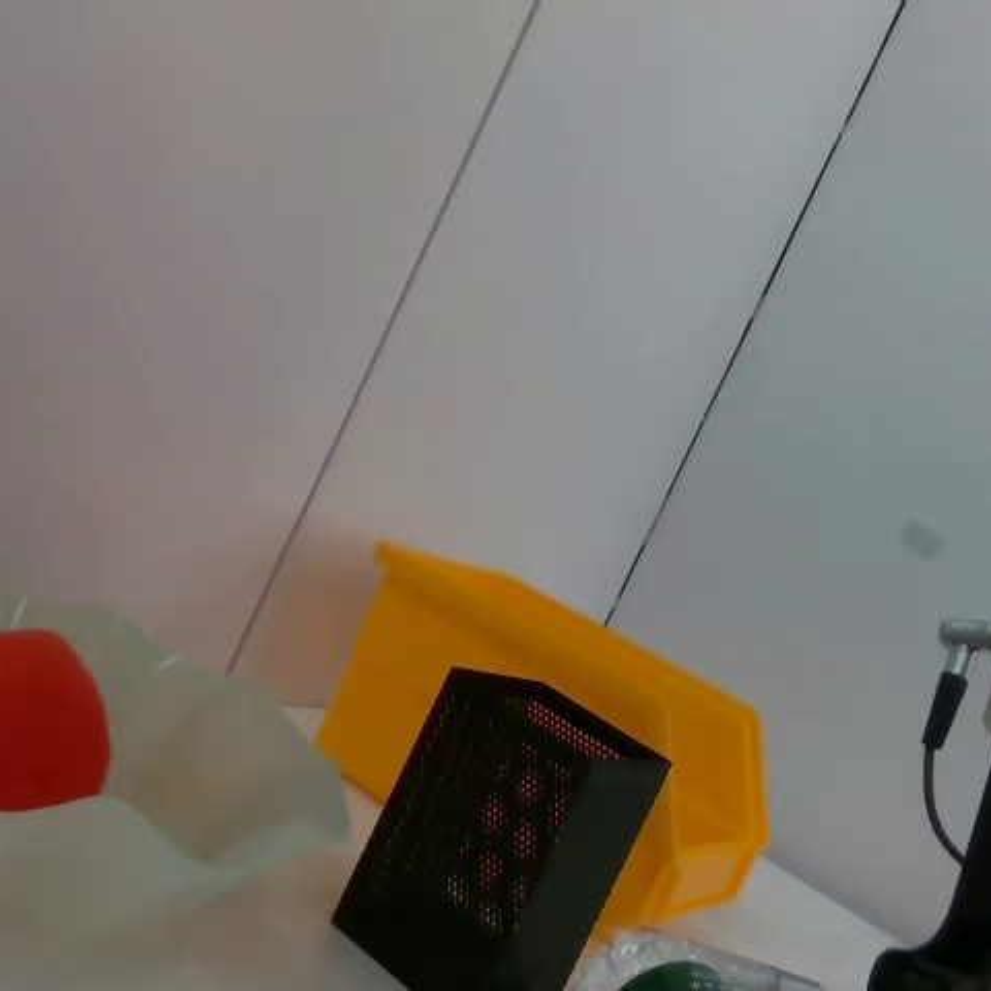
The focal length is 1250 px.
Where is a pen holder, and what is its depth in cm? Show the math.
Location: (504, 837)
Edge pixels: (391, 795), (606, 901)
Size in pixels = √((606 − 391)² + (901 − 795)²) = 240 px
Physical size ≈ 9.5 cm
Distance from the camera = focal length × physical size ÷ size in pixels = 1250 × 9.5 ÷ 240 = 49.5 cm
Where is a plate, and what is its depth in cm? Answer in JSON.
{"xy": [228, 793], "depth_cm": 50.0}
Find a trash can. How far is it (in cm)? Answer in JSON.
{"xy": [537, 661], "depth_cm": 60.3}
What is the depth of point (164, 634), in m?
0.638
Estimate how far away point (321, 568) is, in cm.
71.3
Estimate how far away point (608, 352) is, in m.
0.858
